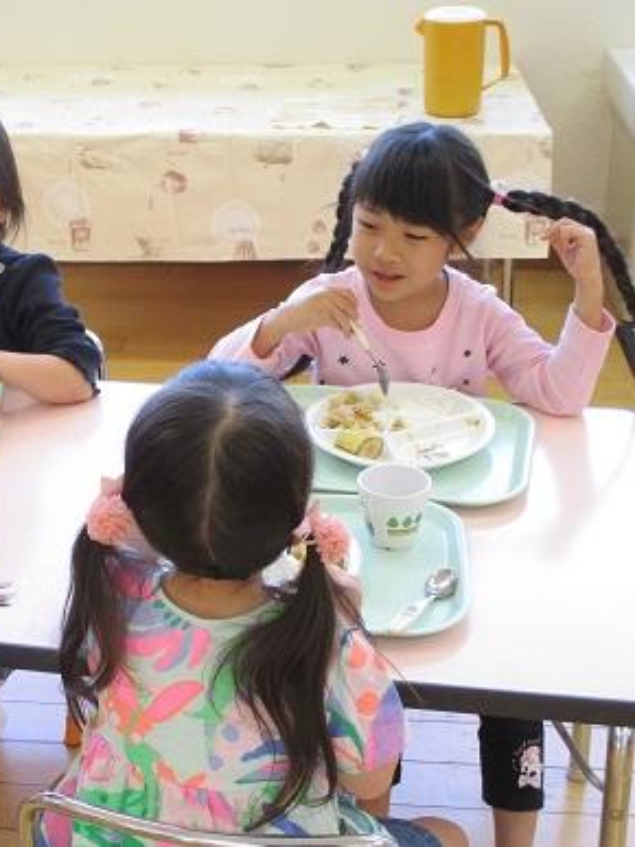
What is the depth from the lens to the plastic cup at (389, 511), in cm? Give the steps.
Edges: (393, 462), (393, 550)
Actual size across the line of sight ≈ 8.7 cm
Size in the image = 550 − 462 = 88 px
Focal length ≈ 1460 px
Distance = focal length × actual size / size in the image = 1460 × 8.7 / 88 = 144.3 cm
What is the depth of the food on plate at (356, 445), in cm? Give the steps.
Edges: (334, 442), (384, 443)
Actual size across the line of sight ≈ 5.7 cm
Size in the image = √((384 − 334)² + (443 − 442)²) = 50 px
Distance = focal length × actual size / size in the image = 1460 × 5.7 / 50 = 166.4 cm
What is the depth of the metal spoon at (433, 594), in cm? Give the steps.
Edges: (383, 630), (457, 574)
Actual size across the line of sight ≈ 8.6 cm
Size in the image = √((457 − 383)² + (630 − 574)²) = 93 px
Distance = focal length × actual size / size in the image = 1460 × 8.6 / 93 = 135.0 cm
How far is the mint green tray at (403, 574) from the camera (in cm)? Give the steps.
Edges: (317, 497), (466, 615)
Actual size across the line of sight ≈ 18.4 cm
Size in the image = √((466 − 317)² + (615 − 497)²) = 190 px
Distance = focal length × actual size / size in the image = 1460 × 18.4 / 190 = 141.4 cm
